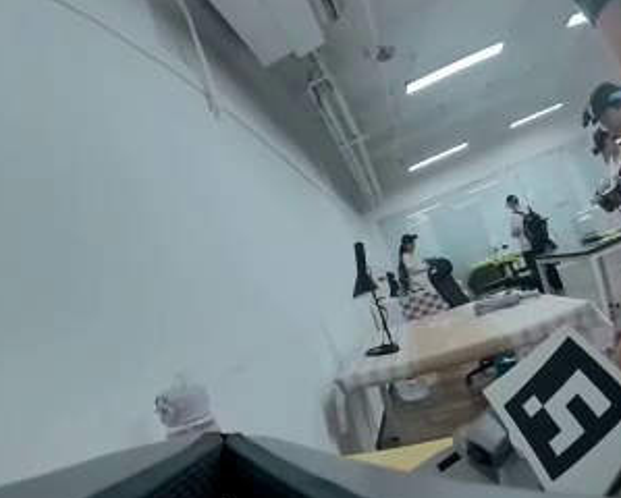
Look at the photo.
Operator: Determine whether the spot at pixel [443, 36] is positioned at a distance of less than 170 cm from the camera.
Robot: No.
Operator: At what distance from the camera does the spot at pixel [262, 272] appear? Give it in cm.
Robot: Depth: 124.2 cm.
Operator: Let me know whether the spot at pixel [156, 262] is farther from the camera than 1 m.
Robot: No.
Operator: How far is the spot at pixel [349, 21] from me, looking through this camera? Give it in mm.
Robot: The spot at pixel [349, 21] sits about 2959 mm away.
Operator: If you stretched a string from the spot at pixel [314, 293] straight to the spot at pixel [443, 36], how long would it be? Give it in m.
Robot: ~3.604 m
